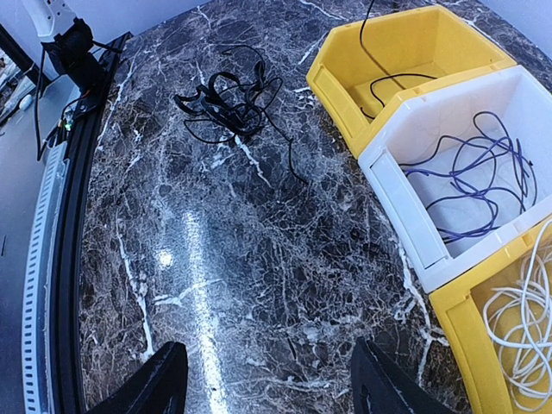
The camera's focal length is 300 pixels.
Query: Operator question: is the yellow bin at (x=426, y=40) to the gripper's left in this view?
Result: no
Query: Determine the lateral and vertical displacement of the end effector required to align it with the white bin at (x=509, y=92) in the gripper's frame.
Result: 217 mm to the right, 98 mm up
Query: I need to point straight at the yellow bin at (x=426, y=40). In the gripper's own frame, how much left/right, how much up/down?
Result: 180 mm to the right, 144 mm up
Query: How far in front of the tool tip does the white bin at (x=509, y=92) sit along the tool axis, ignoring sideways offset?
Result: 155 mm
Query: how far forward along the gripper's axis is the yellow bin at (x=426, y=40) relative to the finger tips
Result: 263 mm
